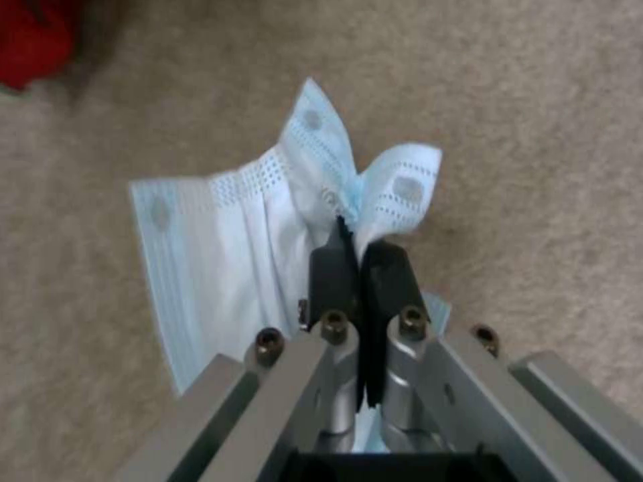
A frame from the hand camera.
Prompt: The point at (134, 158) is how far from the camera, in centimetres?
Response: Approx. 13.4 centimetres

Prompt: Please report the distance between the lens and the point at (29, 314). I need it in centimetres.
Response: Approx. 13.8 centimetres

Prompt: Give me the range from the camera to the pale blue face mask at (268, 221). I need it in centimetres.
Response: Approx. 13.1 centimetres

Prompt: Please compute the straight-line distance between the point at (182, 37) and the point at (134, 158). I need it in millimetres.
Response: Approx. 42 millimetres

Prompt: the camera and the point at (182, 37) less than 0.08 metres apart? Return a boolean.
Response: False

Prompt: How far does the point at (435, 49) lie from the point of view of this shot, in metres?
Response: Approx. 0.128 metres

